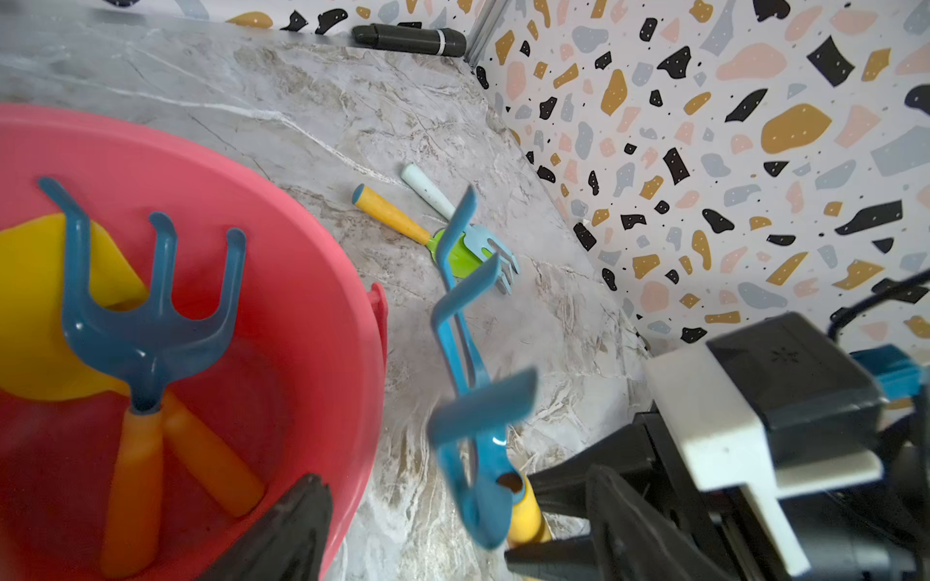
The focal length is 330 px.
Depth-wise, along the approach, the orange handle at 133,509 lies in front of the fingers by 2.3 inches.
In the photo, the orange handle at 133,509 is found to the left of the gripper.
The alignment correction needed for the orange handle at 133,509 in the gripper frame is 7.6 inches left and 4.0 inches down.
